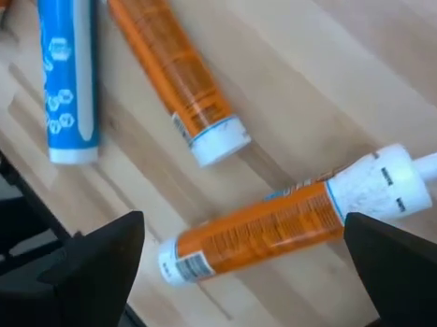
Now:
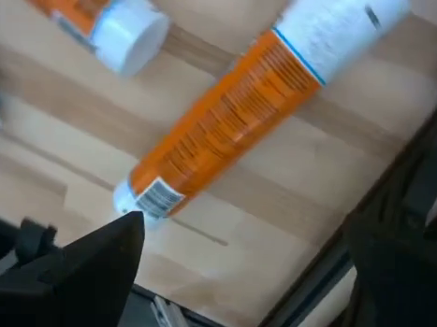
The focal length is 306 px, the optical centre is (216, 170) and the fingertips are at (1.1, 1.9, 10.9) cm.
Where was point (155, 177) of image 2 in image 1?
[198, 250]
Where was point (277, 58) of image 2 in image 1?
[322, 205]
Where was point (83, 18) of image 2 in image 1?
[194, 126]
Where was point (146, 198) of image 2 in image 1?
[184, 262]
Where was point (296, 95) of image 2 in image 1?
[326, 235]
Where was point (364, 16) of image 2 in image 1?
[394, 201]
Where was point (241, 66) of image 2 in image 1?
[293, 197]
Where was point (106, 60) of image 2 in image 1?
[197, 154]
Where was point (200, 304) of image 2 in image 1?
out of view
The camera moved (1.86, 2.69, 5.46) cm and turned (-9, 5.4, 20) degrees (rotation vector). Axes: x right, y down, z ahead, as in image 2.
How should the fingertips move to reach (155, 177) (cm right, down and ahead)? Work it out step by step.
Same point in image 1: (198, 250)
Lens distortion: small
Without the rotation = (198, 250) rotated by (9, -5.4, -20) degrees = (190, 208)
Shift in x = 190 - 155 = 35 px
Pixels from centre = 190 - 216 = -26 px
Depth = (focal length * move right - pixels from centre * move ahead) / shift = (306 * 1.86 - (-26) * 5.46) / 35 = (569.16 - (-141.96)) / 35 = 711.12 / 35 = 20.3 cm
Right of the camera = (x - centre x) * depth / focal length = (155 - 216) * 20.3 / 306 = -4.0 cm
Down from the camera = (y - centre y) * depth / focal length = (177 - 170) * 20.3 / 306 = 0.5 cm
From the fingertips = (right, down, depth) - fingertips = (-4.0, 0.5, 20.3) - (1.1, 1.9, 10.9) = (-5.1, -1.4, 9.4) cm
Is that point where the fingertips would close? no
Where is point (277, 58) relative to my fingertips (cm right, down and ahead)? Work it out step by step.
Same point in image 1: (322, 205)
Lens distortion: small
Without the rotation = (322, 205) rotated by (9, -5.4, -20) degrees = (289, 125)
Shift in y = 125 - 58 = 67 px
Pixels from centre = 125 - 170 = -45 px
Depth = (focal length * move down - pixels from centre * move ahead) / shift = (306 * 2.69 - (-45) * 5.46) / 67 = (823.14 - (-245.7)) / 67 = 1068.84 / 67 = 16.0 cm
Right of the camera = (x - centre x) * depth / focal length = (277 - 216) * 16.0 / 306 = 3.2 cm
Down from the camera = (y - centre y) * depth / focal length = (58 - 170) * 16.0 / 306 = -5.9 cm
From the fingertips = (right, down, depth) - fingertips = (3.2, -5.9, 16.0) - (1.1, 1.9, 10.9) = (2.1, -7.8, 5.1) cm
Is that point where the fingertips would close? no
